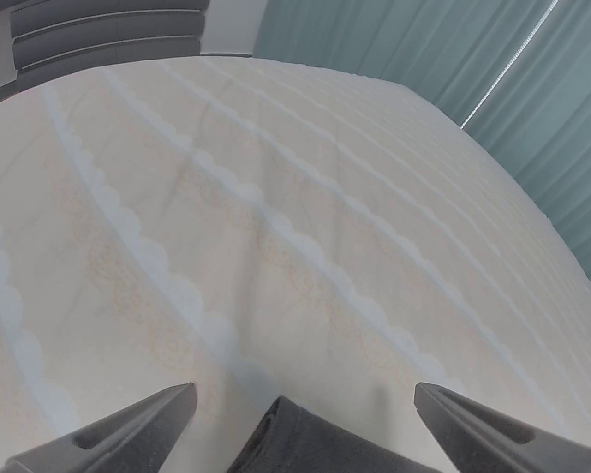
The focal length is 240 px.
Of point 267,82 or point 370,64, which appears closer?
point 267,82

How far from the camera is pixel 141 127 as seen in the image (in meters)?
0.190

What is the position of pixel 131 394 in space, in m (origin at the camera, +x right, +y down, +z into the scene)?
(-0.071, 0.063, 0.076)

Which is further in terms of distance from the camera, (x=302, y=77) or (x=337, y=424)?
(x=302, y=77)

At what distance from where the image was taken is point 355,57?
137.6cm

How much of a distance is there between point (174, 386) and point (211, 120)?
0.233 meters

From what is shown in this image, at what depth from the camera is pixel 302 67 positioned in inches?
19.74

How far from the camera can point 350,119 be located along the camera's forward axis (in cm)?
34.9

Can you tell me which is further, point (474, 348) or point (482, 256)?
point (482, 256)

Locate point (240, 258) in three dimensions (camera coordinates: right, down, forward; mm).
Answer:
(-32, 12, 135)

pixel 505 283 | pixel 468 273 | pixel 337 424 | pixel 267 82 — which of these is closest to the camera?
pixel 337 424

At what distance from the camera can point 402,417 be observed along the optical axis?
0.334ft

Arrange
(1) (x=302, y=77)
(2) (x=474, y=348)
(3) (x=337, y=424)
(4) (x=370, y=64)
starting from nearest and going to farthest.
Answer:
(3) (x=337, y=424) → (2) (x=474, y=348) → (1) (x=302, y=77) → (4) (x=370, y=64)

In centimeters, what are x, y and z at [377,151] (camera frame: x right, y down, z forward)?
(10.5, -11.4, 30.1)

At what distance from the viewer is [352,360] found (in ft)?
0.383

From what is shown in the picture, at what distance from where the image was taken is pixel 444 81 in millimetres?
1084

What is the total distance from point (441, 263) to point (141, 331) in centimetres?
23.2

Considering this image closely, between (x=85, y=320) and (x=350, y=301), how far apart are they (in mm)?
144

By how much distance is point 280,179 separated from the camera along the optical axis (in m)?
0.194

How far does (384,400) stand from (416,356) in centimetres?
4.1

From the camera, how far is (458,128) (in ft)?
2.730

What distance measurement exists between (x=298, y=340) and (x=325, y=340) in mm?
16

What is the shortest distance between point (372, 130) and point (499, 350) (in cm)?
33.2
